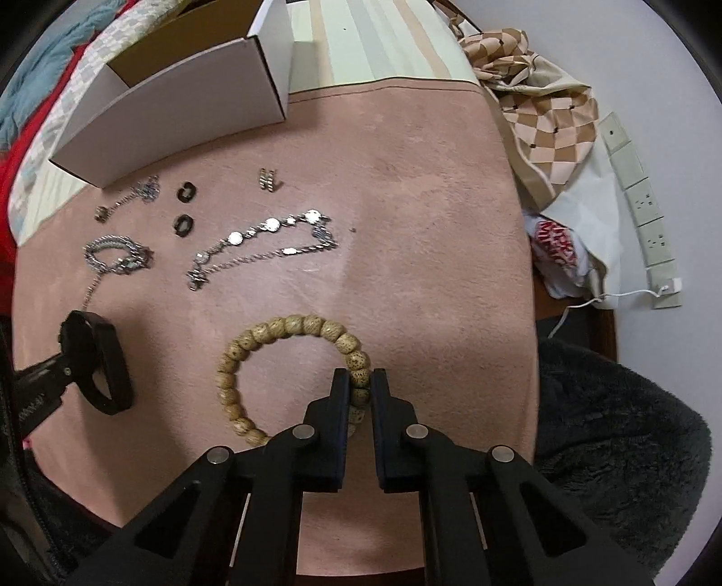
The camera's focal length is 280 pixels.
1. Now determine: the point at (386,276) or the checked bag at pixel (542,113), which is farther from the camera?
the checked bag at pixel (542,113)
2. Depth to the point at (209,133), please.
around 5.4in
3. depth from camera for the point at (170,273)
around 5.6in
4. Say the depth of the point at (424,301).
around 5.4in
